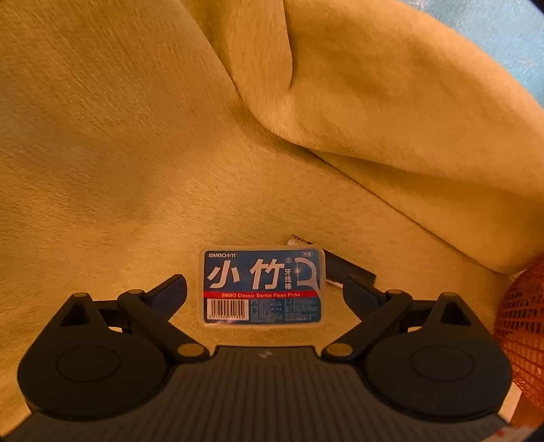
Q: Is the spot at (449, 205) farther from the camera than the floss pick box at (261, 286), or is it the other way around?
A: the spot at (449, 205)
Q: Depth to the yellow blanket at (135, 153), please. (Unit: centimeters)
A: roughly 15.3 centimeters
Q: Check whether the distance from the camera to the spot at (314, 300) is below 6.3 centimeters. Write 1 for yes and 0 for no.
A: 0
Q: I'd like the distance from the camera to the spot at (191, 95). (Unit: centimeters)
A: roughly 16.0 centimeters
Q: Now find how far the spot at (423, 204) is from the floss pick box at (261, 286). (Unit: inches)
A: roughly 6.7 inches
